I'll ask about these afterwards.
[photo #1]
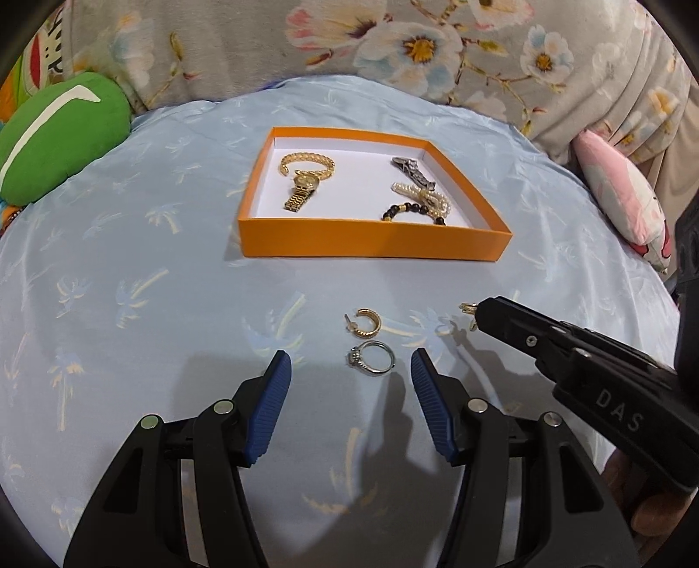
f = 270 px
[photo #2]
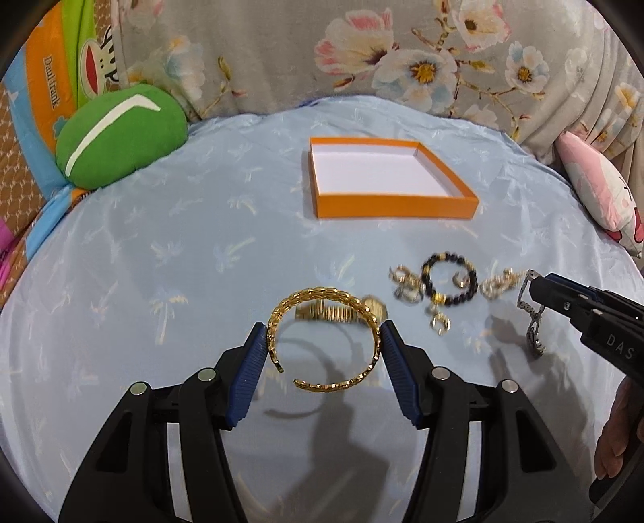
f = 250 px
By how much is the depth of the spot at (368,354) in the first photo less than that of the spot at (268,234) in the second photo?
110mm
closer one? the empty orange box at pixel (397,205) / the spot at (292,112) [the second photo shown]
The empty orange box at pixel (397,205)
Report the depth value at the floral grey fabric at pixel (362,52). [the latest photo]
Roughly 407mm
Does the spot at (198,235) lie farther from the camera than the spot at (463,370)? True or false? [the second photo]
True
